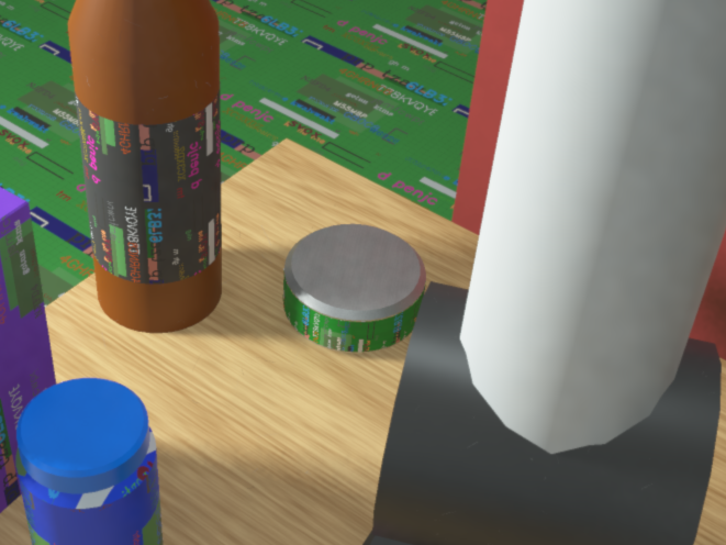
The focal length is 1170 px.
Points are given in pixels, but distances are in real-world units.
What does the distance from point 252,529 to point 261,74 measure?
1495mm

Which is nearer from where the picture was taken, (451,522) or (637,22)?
(637,22)

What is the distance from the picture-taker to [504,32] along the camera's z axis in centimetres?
105.6

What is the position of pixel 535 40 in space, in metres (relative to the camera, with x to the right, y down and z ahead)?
(0.051, -0.068, 0.345)

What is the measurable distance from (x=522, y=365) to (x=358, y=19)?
1.84 meters

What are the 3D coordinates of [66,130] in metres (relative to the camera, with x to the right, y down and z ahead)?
(-0.471, -0.226, 1.849)

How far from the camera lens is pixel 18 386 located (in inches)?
21.85

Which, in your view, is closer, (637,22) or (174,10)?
(637,22)

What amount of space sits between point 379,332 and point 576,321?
30.6 centimetres

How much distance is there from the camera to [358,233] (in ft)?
2.35

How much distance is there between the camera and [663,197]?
1.141 ft

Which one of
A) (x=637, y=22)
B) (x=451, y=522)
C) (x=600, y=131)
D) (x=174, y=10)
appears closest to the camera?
(x=637, y=22)

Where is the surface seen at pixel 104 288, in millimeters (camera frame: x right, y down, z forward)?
(-151, 9, 683)

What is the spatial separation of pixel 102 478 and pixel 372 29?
1750 millimetres

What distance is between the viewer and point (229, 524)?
59.5 centimetres

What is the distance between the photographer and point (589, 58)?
0.33 metres

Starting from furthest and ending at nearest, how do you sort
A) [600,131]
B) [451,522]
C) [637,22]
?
[451,522], [600,131], [637,22]

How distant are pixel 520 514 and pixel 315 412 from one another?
251mm

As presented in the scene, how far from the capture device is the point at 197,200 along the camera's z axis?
2.092 ft

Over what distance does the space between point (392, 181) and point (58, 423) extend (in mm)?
1344

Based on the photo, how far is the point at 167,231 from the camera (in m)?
0.64

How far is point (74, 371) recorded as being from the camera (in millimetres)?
663
